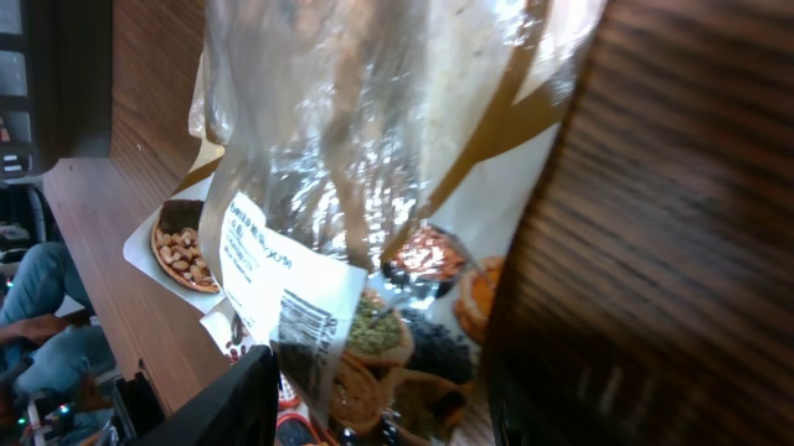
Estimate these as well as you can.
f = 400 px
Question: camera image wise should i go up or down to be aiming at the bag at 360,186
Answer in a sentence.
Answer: The answer is up.

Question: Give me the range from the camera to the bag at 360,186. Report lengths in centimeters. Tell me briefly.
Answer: Roughly 8.0 centimeters.

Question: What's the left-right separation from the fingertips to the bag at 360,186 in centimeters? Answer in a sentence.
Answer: My estimate is 0.6 centimeters left.

